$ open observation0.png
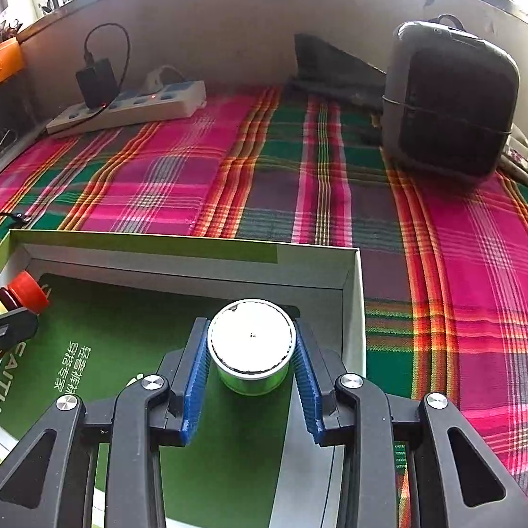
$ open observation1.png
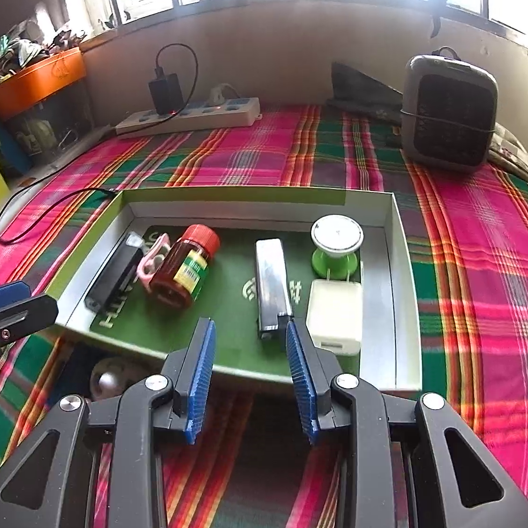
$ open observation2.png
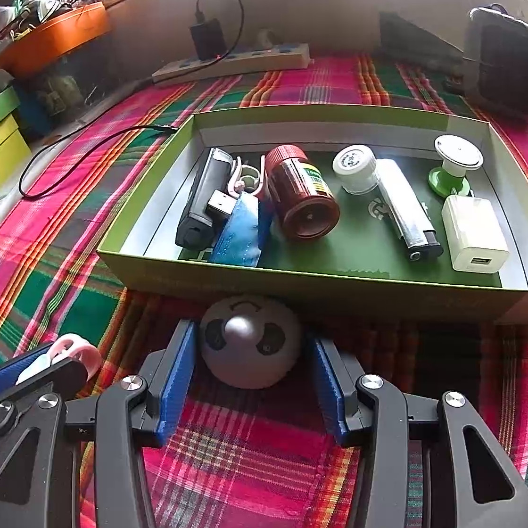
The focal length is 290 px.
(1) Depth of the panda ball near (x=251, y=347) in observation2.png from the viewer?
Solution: 11.0 centimetres
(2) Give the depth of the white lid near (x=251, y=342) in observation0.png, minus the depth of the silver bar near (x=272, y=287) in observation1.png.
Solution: -7.9 centimetres
